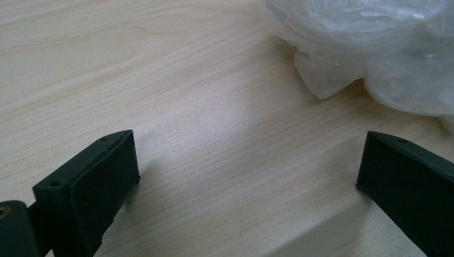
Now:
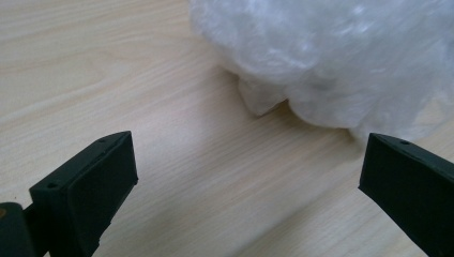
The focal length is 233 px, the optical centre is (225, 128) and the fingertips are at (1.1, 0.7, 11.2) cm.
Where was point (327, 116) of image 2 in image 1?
[427, 97]
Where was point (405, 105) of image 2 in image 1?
out of view
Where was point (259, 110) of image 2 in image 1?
[324, 92]
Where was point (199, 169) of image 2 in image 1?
[245, 164]
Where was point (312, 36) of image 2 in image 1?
out of view
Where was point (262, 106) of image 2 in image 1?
[330, 86]
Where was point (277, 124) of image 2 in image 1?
[344, 111]
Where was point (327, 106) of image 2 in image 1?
[429, 83]
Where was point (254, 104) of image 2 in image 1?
[317, 84]
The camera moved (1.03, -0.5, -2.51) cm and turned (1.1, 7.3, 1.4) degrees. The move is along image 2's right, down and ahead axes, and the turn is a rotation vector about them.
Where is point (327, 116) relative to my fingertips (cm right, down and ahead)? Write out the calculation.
Same point in image 1: (427, 97)
Lens distortion: small
With the camera's turn undone = (427, 97) rotated by (-1.1, -7.3, -1.4) degrees = (379, 100)
Disparity in x = 379 - 327 = 52 px
Pixels from centre = 379 - 225 = 154 px
Depth = (focal length × move right - pixels from centre × move ahead) / disparity = (233 × 1.03 - 154 × (-2.51)) / 52 = (239.99 - (-386.54)) / 52 = 626.53 / 52 = 12.0 cm
Right of the camera = (x - centre x) × depth / focal length = (327 - 225) × 12.0 / 233 = 5.3 cm
Down from the camera = (y - centre y) × depth / focal length = (116 - 128) × 12.0 / 233 = -0.6 cm
Offset = (right, down, depth) - fingertips = (5.3, -0.6, 12.0) - (1.1, 0.7, 11.2) = (4.2, -1.3, 0.8) cm
Between the fingers? maybe
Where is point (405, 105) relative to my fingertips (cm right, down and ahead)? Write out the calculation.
Same point in image 1: out of view, so can't triangulate
Depth ≈ 11.8 cm
Right of the camera = (x - centre x) × depth / focal length = (405 - 225) × 11.8 / 233 = 9.1 cm
Down from the camera = (y - centre y) × depth / focal length = (105 - 128) × 11.8 / 233 = -1.2 cm
Offset = (right, down, depth) - fingertips = (9.1, -1.2, 11.8) - (1.1, 0.7, 11.2) = (8.0, -1.9, 0.6) cm
Between the fingers? no
